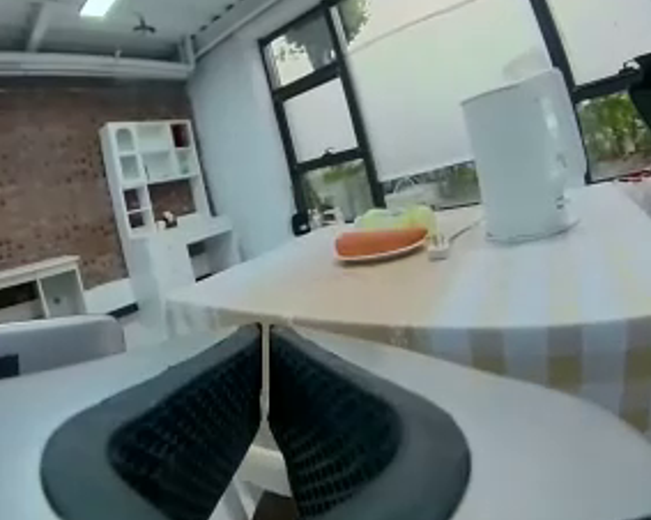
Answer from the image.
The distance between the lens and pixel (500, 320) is 33 centimetres.
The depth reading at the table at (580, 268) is 37 centimetres.
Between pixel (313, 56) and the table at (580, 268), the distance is 325 centimetres.
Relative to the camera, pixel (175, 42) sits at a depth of 318 centimetres.
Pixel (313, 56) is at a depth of 294 centimetres.
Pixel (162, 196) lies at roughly 331 centimetres from the camera.
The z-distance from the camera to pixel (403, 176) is 288 centimetres.
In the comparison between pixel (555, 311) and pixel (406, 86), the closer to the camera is pixel (555, 311).
